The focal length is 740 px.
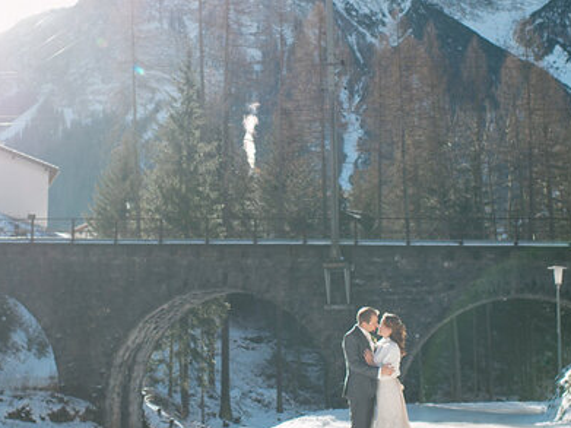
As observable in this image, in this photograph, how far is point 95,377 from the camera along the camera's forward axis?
25449mm

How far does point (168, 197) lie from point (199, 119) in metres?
4.22

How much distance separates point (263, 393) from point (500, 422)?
24087 millimetres

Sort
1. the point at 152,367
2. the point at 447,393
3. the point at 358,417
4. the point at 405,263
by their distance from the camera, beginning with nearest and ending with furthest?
the point at 358,417 → the point at 405,263 → the point at 152,367 → the point at 447,393

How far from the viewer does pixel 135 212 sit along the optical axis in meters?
40.6

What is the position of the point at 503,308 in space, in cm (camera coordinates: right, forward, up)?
(1143, 3970, -495)

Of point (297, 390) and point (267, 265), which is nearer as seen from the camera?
point (267, 265)

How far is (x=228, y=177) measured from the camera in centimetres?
3676

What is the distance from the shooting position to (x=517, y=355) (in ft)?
124

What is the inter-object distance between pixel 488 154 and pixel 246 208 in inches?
623

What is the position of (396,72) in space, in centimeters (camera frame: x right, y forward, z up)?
(580, 3867, 742)

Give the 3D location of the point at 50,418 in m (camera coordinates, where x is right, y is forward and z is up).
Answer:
(-7.97, 25.54, -6.90)

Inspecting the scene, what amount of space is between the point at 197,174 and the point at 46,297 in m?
9.09

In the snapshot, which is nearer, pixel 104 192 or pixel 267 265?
pixel 267 265

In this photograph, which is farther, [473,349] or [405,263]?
[473,349]

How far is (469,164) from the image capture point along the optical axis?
41909mm

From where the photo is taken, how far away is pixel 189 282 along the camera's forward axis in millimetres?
25111

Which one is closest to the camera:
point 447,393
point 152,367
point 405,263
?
point 405,263

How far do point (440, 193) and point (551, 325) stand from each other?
28.0ft

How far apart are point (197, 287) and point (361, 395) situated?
17.5 meters

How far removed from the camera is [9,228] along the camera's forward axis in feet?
138

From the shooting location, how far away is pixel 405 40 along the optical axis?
4087cm

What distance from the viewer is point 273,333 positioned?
153 ft
